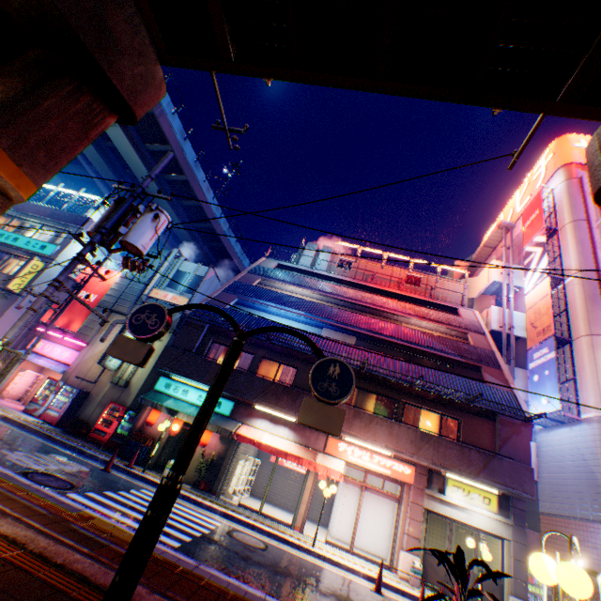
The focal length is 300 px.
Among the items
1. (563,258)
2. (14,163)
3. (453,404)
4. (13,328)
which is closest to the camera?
(14,163)

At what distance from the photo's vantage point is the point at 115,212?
362 inches

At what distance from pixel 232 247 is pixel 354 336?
95.2ft

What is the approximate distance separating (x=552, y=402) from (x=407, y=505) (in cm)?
1022

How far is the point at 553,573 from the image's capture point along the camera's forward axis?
10.9ft

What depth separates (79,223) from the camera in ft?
73.2

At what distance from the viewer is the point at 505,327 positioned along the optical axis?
72.6 feet

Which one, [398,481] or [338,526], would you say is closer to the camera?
[398,481]

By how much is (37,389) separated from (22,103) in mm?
21976

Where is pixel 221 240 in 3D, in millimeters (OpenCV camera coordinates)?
(-10736, -8068, 40656)

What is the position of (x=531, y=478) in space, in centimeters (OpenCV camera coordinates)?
(951, 731, 1235)

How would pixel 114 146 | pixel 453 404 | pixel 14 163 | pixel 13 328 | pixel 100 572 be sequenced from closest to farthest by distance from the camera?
pixel 100 572 → pixel 14 163 → pixel 13 328 → pixel 453 404 → pixel 114 146

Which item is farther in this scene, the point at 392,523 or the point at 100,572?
the point at 392,523

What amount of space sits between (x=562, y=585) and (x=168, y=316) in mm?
5295

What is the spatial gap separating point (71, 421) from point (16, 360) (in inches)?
502

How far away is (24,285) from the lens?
19516 mm

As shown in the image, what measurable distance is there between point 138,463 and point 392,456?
467 inches

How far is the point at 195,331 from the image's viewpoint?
53.9 ft

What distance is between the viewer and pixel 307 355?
620 inches

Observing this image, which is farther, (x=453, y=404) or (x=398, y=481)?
(x=453, y=404)

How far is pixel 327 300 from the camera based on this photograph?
22.9 metres

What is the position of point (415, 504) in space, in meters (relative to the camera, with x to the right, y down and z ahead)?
(4.90, 8.69, 12.79)

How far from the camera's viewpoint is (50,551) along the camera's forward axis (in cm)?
378
